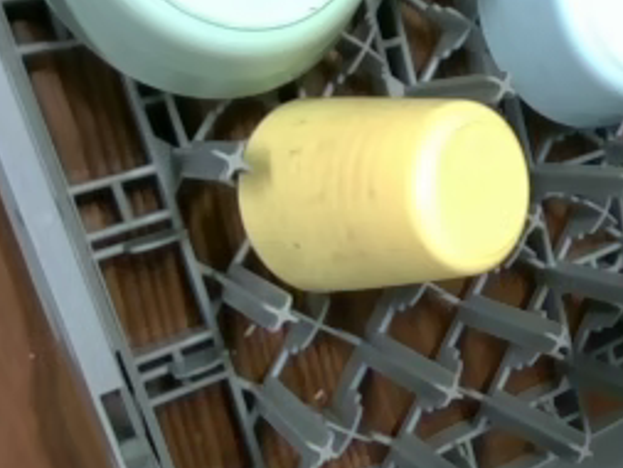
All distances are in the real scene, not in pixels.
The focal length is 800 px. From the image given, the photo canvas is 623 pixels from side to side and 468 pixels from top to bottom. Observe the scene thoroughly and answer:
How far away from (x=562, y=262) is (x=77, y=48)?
0.23 m

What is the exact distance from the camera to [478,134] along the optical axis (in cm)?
25.8

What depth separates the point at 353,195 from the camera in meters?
0.26

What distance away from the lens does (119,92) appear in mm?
341

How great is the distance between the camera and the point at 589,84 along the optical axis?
313mm

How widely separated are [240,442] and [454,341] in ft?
0.36

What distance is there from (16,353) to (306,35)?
0.17 m

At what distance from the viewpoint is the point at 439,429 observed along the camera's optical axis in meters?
0.40

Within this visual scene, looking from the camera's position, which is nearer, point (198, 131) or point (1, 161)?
point (1, 161)

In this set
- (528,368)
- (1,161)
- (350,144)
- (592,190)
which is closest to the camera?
(1,161)

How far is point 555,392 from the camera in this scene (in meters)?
0.41

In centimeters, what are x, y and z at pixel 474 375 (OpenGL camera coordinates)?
(8.3, -7.3, -40.3)

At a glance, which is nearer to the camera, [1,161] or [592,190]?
[1,161]

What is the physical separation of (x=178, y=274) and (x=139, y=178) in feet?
0.14

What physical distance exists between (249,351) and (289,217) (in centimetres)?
9.5

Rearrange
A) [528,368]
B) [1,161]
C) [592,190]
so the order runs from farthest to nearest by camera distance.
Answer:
[528,368] > [592,190] > [1,161]

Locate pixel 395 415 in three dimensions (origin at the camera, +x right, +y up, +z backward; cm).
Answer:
(4.1, -8.8, -38.9)

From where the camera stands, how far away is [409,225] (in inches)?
9.87

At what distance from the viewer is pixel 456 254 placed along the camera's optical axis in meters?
0.25

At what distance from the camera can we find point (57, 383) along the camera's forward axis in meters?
0.35

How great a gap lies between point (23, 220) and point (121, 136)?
10.8cm

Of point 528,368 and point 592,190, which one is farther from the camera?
point 528,368

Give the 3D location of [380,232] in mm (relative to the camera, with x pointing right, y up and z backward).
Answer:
(23, 0, -259)
